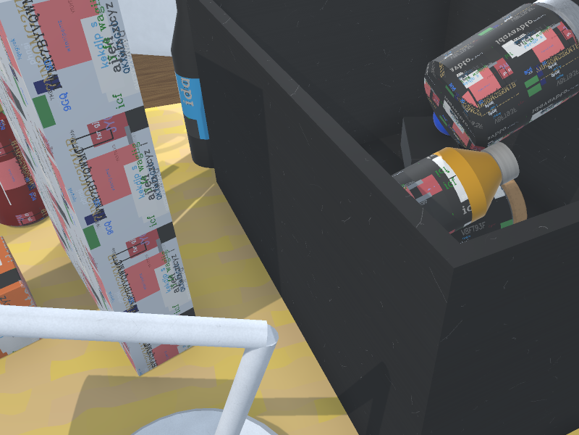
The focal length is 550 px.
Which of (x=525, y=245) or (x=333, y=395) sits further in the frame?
(x=333, y=395)

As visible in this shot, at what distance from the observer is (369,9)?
570 mm

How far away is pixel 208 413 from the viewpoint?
38.6 cm

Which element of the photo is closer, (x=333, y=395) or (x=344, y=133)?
(x=344, y=133)

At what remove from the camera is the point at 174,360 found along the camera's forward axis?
17.47 inches

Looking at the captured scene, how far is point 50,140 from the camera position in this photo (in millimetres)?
295

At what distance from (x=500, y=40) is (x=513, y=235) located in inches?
8.94

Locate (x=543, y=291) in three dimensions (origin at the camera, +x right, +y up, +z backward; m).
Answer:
(0.113, -0.033, -0.243)

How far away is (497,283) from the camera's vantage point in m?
0.223

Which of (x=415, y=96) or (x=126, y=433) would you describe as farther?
(x=415, y=96)

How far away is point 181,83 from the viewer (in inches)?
23.39

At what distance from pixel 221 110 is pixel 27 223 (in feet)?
0.830

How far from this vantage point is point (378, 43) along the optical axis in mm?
598

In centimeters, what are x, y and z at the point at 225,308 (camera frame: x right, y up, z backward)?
(-5.7, -8.0, -48.4)

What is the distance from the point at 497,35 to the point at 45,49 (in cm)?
30.0

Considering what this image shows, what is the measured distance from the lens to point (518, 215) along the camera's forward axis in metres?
0.463

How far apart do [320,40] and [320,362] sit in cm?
32.9
